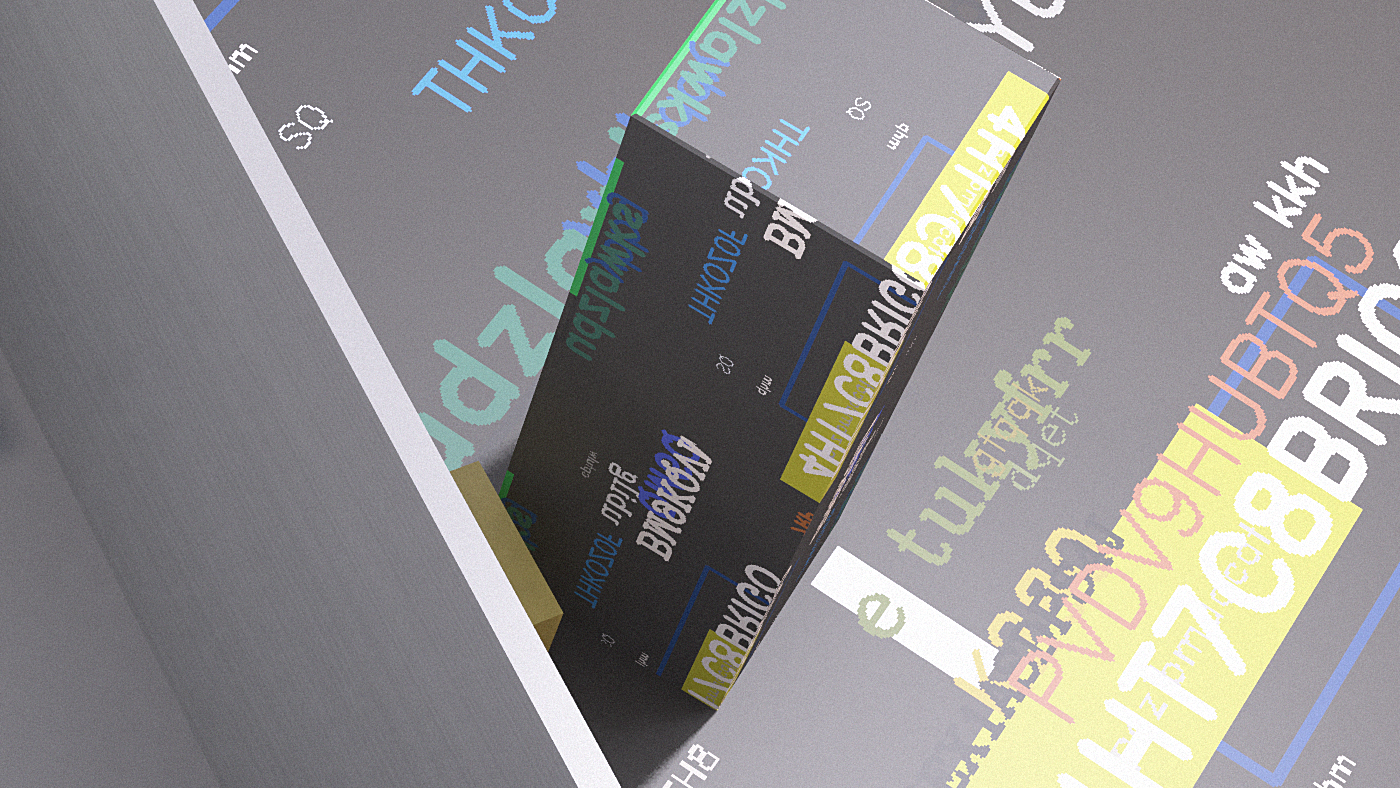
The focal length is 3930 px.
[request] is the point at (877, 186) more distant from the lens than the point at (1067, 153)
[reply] no
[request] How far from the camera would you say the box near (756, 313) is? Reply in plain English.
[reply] It's about 0.881 m away.
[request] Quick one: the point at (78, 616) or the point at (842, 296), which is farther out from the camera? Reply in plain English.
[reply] The point at (78, 616) is more distant.
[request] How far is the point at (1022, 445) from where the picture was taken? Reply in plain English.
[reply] About 1.082 m from the camera.
